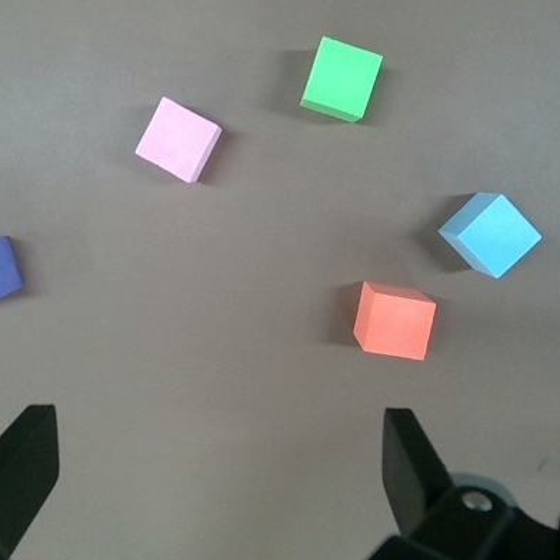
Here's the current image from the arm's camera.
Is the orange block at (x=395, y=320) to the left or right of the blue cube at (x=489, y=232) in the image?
left

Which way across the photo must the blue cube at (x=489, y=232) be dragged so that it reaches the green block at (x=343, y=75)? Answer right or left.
left

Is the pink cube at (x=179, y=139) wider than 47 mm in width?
yes

